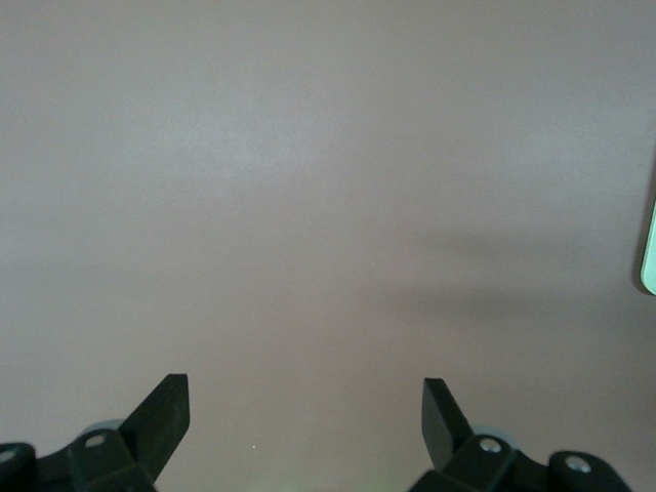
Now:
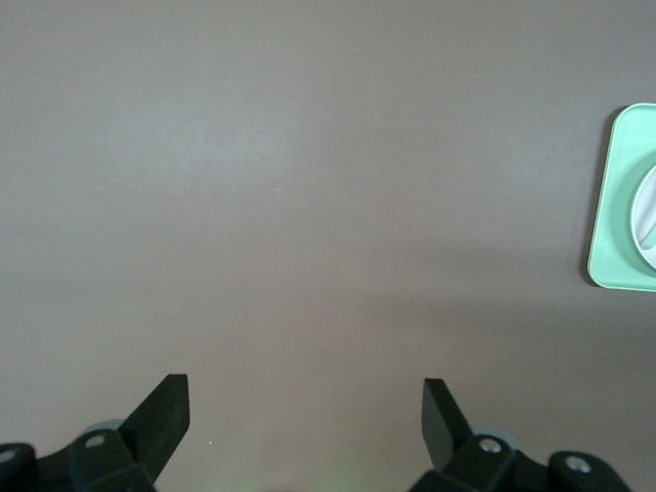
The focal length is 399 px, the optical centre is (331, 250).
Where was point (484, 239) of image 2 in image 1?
[531, 246]
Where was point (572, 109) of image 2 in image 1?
[627, 111]
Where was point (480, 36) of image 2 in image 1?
[529, 39]
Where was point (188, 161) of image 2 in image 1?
[232, 171]
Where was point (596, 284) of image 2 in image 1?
[649, 292]
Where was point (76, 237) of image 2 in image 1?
[124, 247]
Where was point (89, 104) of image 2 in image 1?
[136, 116]
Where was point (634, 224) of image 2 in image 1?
out of view
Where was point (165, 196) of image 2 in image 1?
[210, 206]
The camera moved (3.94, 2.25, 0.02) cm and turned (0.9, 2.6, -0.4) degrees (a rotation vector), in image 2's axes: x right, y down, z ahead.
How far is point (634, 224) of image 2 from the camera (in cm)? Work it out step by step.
Same point in image 1: out of view, so can't triangulate
Depth ≈ 57.2 cm
